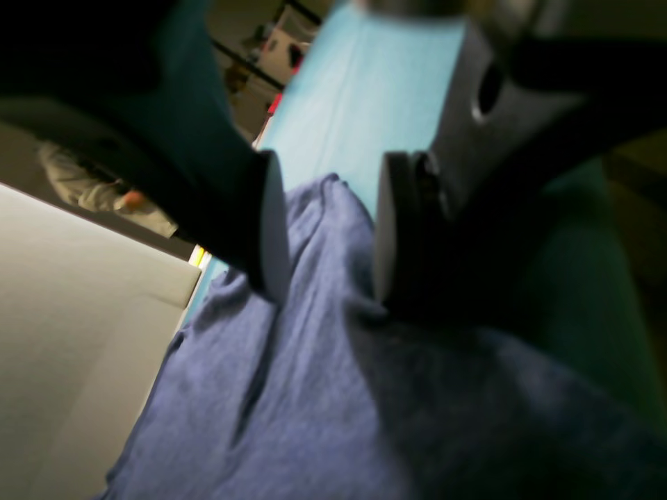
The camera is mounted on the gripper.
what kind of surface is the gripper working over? a flat light blue-teal surface
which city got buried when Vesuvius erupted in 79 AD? Pompeii was buried, along with nearby towns like Herculaneum.
In this image, is the surface at (40, 240) over 39 cm away from the camera? Yes.
How much distance lies between the surface at (2, 395) and the surface at (51, 427), point to point? ~9.2 cm
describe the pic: Two dark gripper fingers are held over a rumpled blue cloth on a teal surface, with a pale flat-sided object on the left and a blurry cluttered background.
How distant is the spot at (16, 312) from the surface at (40, 240)? That's roughly 13.3 cm.
What's the range from the camera to the spot at (16, 312)? That's 63.7 cm.
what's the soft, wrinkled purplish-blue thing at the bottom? It's a piece of crumpled fabric.
